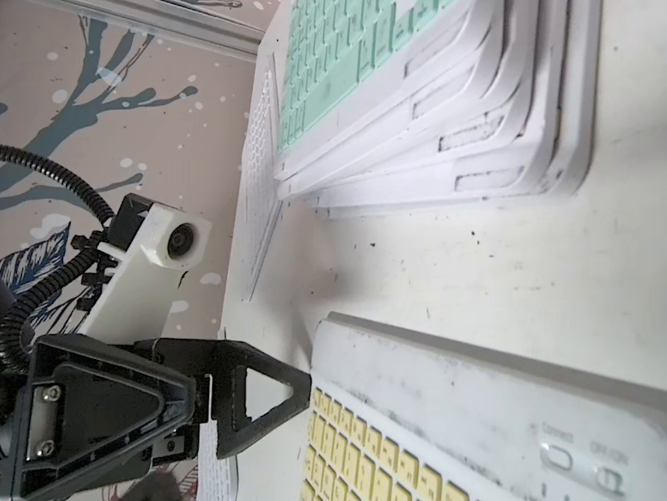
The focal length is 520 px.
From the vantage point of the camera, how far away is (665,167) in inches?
4.14

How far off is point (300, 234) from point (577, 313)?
303mm

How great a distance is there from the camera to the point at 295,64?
329 millimetres

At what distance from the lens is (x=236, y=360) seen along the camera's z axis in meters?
0.362

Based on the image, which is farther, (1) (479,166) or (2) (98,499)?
(2) (98,499)

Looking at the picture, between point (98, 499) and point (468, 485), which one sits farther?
point (98, 499)

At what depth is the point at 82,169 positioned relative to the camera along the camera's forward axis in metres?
0.793

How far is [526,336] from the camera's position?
147 millimetres

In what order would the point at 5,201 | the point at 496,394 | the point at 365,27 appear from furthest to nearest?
the point at 5,201 → the point at 365,27 → the point at 496,394

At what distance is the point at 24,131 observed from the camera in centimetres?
77.6

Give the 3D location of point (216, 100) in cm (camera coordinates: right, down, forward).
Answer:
(-17.1, -21.7, 84.3)

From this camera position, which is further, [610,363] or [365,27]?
[365,27]

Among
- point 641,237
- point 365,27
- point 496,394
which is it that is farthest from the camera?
point 365,27

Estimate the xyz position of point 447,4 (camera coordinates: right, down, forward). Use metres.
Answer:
(0.032, -0.064, 0.139)

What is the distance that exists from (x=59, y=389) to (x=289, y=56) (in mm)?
209

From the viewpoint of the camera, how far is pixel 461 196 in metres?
0.172

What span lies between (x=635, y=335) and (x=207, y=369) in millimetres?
297

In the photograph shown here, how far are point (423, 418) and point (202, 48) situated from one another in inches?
30.26

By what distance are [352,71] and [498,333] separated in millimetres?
116

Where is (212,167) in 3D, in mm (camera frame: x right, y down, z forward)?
(-175, -121, 840)

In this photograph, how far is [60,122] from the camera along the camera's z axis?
30.99 inches

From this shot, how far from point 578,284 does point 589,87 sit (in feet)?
0.160

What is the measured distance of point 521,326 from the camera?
0.489ft
